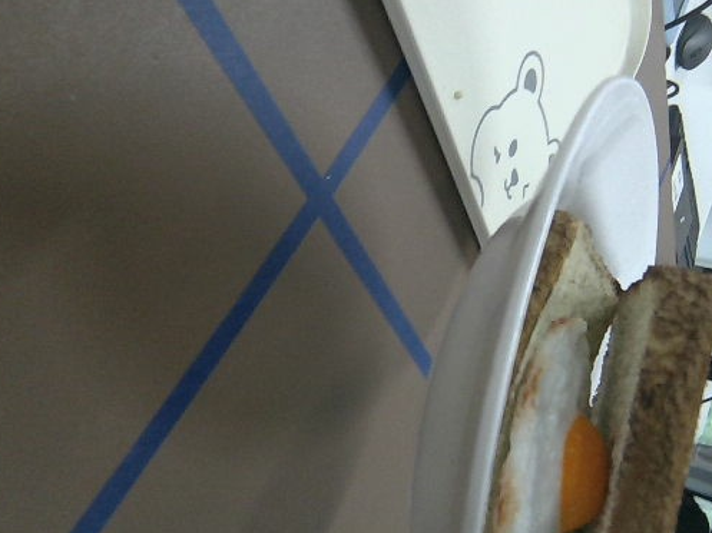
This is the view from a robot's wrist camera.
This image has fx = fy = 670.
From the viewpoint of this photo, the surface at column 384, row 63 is 0.26 m away.
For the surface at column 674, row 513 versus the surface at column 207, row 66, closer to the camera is the surface at column 674, row 513.
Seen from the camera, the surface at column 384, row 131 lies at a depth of 0.27 m.
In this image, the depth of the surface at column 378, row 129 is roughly 0.27 m.
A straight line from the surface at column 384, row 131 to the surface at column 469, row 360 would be 0.15 m long.
